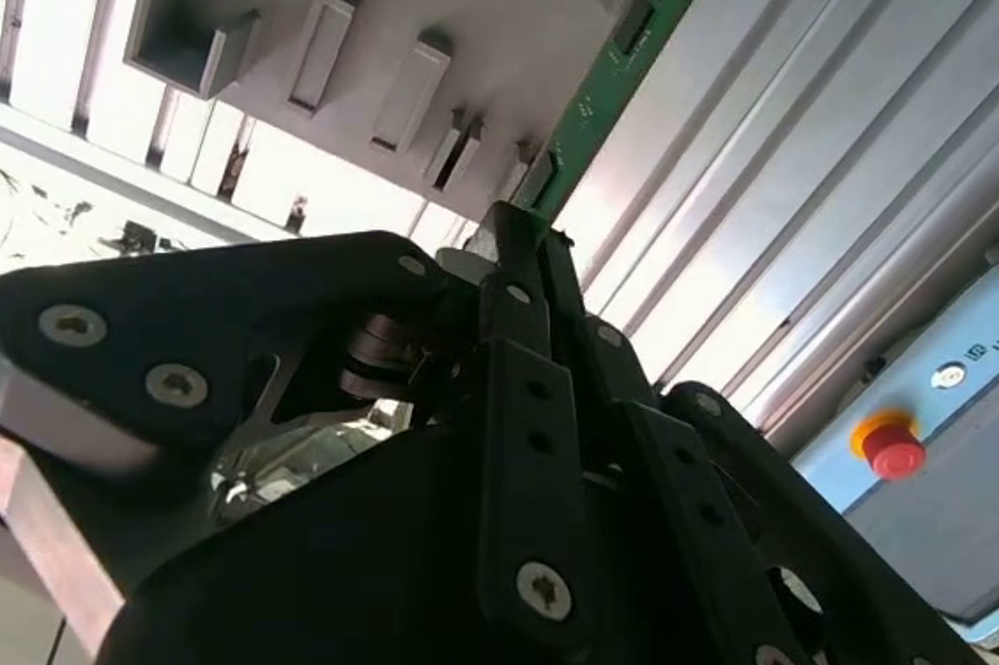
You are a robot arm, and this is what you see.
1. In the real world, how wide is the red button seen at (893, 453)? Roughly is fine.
3 centimetres
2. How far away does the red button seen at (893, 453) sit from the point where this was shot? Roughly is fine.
38 centimetres
